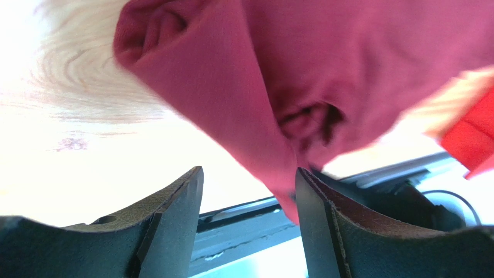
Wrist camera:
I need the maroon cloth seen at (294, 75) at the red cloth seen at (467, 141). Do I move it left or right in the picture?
Right
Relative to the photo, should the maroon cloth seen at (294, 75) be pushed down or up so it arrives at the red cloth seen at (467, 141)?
Down
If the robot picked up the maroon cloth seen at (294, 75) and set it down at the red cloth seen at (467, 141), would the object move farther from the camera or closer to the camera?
Farther
